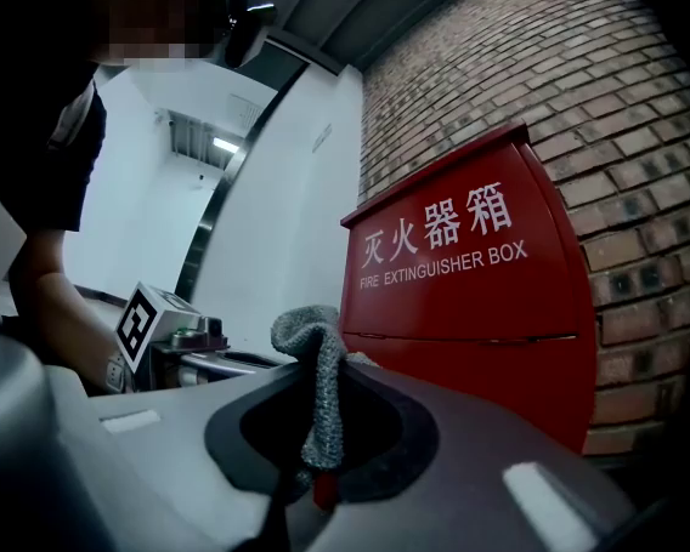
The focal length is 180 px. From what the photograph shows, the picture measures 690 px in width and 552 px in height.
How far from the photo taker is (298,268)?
26.58 inches

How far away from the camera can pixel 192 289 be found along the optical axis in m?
0.477

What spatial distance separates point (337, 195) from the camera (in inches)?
29.19

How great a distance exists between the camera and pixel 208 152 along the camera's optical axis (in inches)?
93.58

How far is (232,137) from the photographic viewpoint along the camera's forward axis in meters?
2.005

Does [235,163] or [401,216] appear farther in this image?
[235,163]

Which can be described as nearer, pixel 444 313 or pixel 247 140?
pixel 444 313

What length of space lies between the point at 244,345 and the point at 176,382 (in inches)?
20.18

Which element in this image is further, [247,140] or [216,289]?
[247,140]

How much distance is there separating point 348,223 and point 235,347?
53.2cm

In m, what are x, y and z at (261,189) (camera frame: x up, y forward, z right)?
(0.366, 0.684, -0.347)

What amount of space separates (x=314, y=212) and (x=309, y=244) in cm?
14.0

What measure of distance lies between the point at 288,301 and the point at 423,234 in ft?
1.738

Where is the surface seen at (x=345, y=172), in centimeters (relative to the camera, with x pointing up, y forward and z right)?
(48.2, 79.1, 0.8)

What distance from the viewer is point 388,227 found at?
0.295 meters

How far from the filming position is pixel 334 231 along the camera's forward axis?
68.0 centimetres

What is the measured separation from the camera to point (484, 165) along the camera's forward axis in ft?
0.596

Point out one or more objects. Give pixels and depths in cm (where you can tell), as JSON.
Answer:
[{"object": "brick wall", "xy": [623, 77]}, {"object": "grey cloth", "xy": [322, 380], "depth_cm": 9.3}, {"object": "red fire extinguisher box", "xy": [478, 294], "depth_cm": 16.8}]
